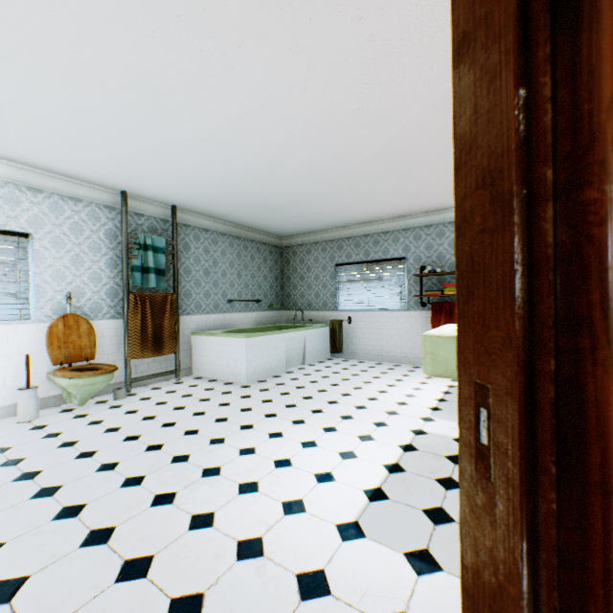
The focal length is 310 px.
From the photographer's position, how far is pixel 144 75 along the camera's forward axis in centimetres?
246

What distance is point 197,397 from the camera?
14.8ft

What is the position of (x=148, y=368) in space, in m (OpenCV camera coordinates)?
(-2.76, 1.08, 5.36)

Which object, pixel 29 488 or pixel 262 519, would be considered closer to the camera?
pixel 262 519

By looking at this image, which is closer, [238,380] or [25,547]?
[25,547]

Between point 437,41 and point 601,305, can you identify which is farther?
point 437,41

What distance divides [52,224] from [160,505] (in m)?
4.16

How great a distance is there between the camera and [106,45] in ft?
7.12

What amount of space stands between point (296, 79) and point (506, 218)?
105 inches

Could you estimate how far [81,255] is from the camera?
4543 mm

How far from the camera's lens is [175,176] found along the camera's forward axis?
4.37m

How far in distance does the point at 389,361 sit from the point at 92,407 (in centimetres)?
553

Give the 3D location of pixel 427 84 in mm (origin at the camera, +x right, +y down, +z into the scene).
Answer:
(1037, -1898, 2623)

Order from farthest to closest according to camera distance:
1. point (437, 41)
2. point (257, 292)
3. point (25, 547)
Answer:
1. point (257, 292)
2. point (437, 41)
3. point (25, 547)

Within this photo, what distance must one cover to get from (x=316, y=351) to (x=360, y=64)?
18.6ft

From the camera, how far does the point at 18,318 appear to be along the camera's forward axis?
3963 mm

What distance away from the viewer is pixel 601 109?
0.47 metres

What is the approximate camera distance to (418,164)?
4.12 meters

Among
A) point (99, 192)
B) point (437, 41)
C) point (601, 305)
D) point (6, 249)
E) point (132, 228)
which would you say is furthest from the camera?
point (132, 228)

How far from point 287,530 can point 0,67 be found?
391 centimetres

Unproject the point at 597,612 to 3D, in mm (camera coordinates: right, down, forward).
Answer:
(448, 472, 472)

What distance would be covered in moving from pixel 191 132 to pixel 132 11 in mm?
1360

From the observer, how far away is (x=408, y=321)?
6695mm
